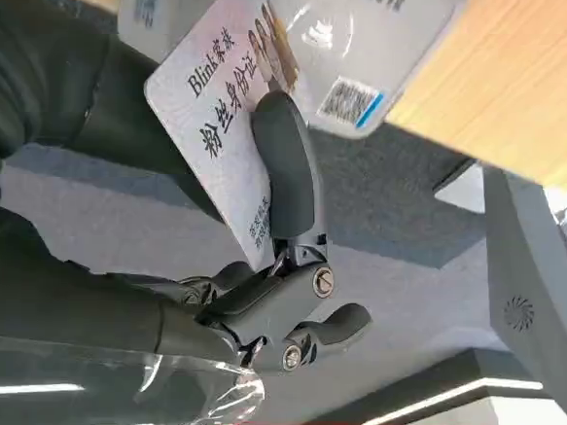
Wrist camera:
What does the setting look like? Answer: It looks like an indoor space with a grey floor and a light wood surface at the upper right.
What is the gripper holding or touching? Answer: A printed card
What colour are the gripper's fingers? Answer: Dark grey
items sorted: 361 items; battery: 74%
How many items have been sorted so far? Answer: 361 items
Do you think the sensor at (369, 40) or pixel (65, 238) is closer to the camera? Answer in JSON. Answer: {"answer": "sensor at (369, 40)"}
